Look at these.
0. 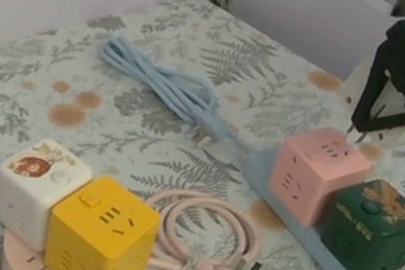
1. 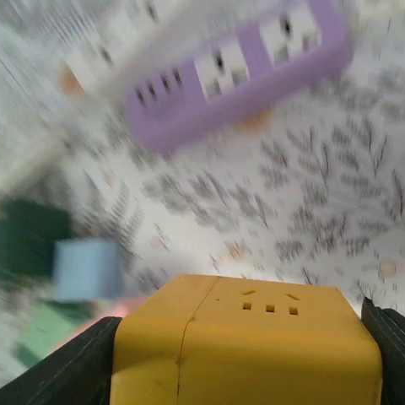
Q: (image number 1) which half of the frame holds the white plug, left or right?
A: Right.
